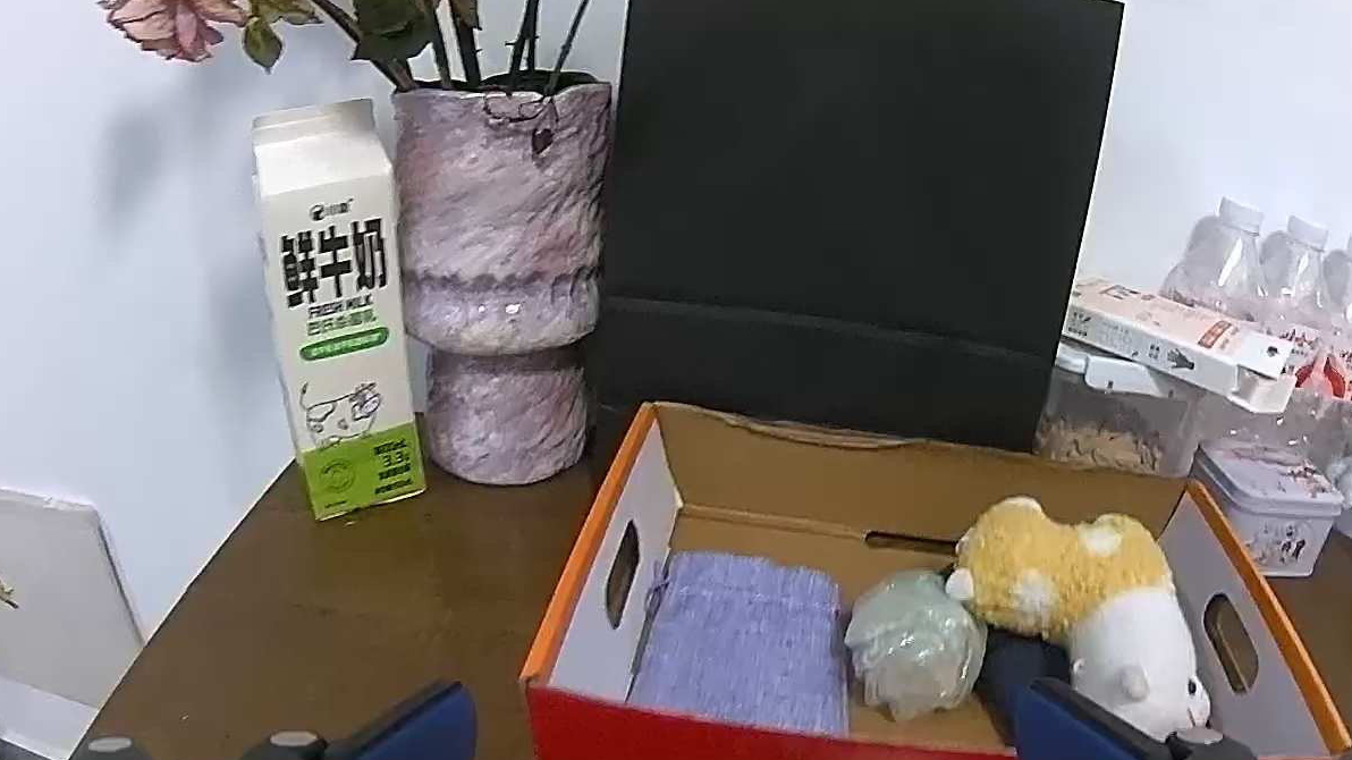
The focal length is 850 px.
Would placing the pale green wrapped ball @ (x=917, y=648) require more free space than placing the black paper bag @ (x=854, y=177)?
no
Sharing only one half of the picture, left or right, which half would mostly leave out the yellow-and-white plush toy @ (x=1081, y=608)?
left
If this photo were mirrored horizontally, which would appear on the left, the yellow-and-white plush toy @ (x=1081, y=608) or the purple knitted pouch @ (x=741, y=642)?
the yellow-and-white plush toy
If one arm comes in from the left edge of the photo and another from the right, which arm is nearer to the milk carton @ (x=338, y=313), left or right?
left
